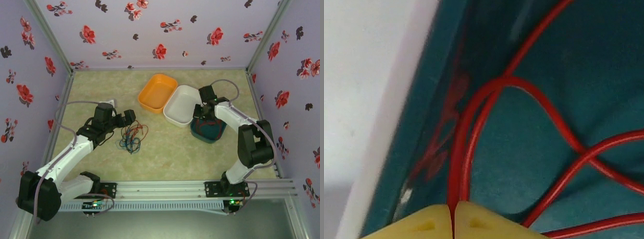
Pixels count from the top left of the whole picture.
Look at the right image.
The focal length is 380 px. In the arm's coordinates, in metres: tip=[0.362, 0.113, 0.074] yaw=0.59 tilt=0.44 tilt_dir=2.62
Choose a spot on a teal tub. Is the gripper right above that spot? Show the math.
Teal tub: pixel (635, 38)
Going straight down, the gripper lands at: (480, 163)
Gap right in the image ≈ 0.057 m
Gap up in the image ≈ 0.047 m
Image right, in the arm's axes = (cos(yaw), sin(yaw)) = (cos(0.59), sin(0.59)) = (0.831, 0.556)
Image up, in the arm's axes = (-sin(yaw), cos(yaw)) = (-0.556, 0.831)
Move = gap right × image right + gap up × image up = 0.057 × (0.831, 0.556) + 0.047 × (-0.556, 0.831) = (0.021, 0.071) m
Target = tip + move = (0.362, 0.113) + (0.021, 0.071) = (0.383, 0.184) m
Distance to move = √(0.021² + 0.071²) = 0.074 m
Lined up (within 0.02 m)? 0.074 ≥ 0.02, so no
